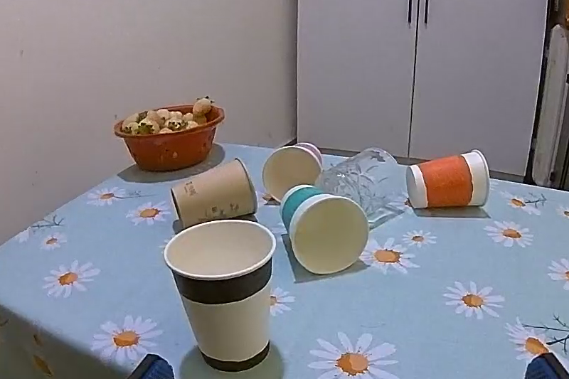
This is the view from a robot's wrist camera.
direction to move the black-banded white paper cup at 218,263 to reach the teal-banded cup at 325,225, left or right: right
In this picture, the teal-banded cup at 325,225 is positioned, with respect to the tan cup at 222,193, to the right.
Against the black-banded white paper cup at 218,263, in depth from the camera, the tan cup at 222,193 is farther.
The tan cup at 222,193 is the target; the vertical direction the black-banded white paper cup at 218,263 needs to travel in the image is up.
